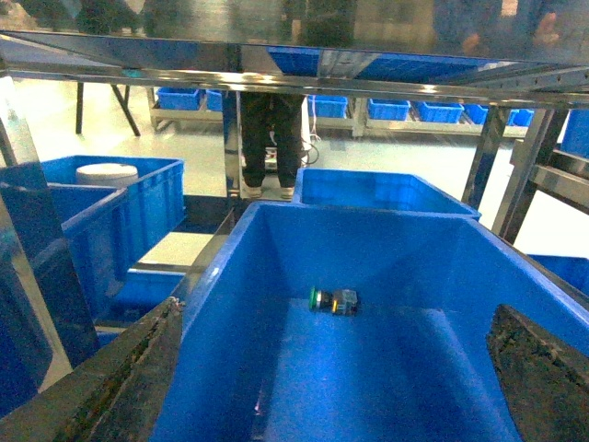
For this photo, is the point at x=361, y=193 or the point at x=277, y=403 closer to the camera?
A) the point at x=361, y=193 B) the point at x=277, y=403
B) the point at x=277, y=403
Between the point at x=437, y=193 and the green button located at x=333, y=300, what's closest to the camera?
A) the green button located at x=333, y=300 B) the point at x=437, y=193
A) the green button located at x=333, y=300
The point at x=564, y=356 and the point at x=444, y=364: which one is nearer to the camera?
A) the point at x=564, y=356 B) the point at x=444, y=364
A) the point at x=564, y=356
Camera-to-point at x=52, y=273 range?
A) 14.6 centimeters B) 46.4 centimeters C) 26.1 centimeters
C) 26.1 centimeters
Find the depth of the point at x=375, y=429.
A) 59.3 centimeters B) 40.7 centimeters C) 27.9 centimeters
B) 40.7 centimeters
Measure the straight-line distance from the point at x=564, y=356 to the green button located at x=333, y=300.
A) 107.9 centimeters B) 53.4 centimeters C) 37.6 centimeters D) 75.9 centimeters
B) 53.4 centimeters
